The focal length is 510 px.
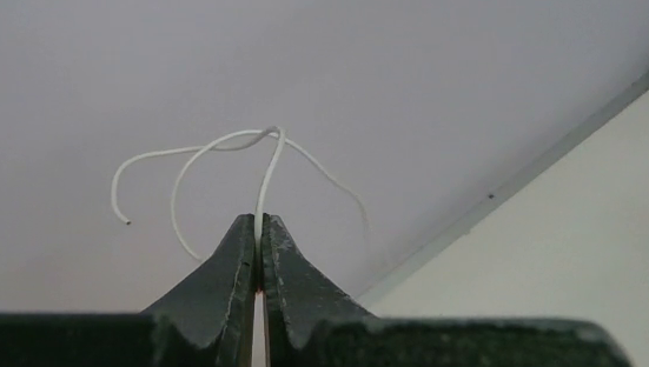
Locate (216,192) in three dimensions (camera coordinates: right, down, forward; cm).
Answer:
(-9.4, 0.7, 43.3)

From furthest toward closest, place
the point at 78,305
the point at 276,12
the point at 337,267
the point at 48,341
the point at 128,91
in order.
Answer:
the point at 337,267 → the point at 78,305 → the point at 276,12 → the point at 128,91 → the point at 48,341

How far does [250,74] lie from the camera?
385 millimetres

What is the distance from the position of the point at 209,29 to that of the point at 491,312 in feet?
1.542

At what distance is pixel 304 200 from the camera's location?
50.8cm

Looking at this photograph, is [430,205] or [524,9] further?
[430,205]

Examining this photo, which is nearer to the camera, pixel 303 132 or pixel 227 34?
pixel 227 34

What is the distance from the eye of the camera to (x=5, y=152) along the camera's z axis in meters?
0.306

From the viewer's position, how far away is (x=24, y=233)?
34.5 cm

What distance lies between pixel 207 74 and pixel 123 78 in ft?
0.204

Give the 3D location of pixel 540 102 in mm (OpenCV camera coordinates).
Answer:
(270, -103, 672)

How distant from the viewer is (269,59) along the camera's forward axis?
15.28 inches

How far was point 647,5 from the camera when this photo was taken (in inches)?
27.29

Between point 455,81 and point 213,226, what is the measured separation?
291 mm

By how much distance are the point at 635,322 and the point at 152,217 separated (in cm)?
52.2

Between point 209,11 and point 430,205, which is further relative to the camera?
point 430,205

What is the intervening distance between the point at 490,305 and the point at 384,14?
376mm

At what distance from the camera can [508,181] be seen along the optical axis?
2.423 ft

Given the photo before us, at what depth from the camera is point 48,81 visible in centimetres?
29.8

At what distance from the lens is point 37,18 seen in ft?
0.898

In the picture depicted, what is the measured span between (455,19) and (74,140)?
357 millimetres

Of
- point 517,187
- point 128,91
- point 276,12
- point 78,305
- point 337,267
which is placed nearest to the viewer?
point 128,91

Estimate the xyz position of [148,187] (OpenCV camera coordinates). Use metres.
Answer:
(-0.137, 0.003, 0.388)
